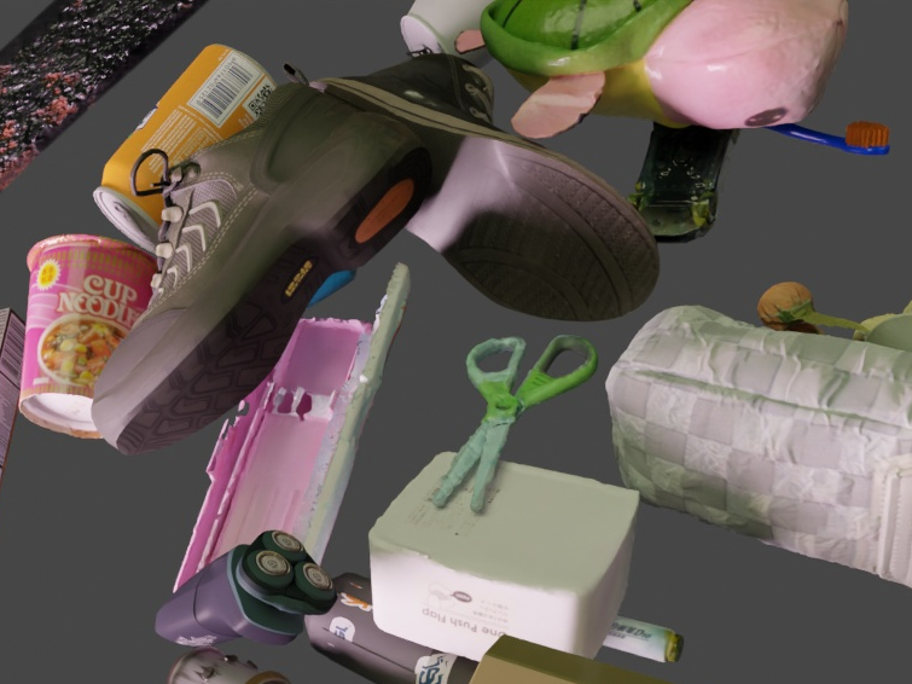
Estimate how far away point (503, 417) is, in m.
0.55
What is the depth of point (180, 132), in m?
0.76
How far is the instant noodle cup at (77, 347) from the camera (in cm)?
73.4
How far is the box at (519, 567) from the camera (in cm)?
52.8
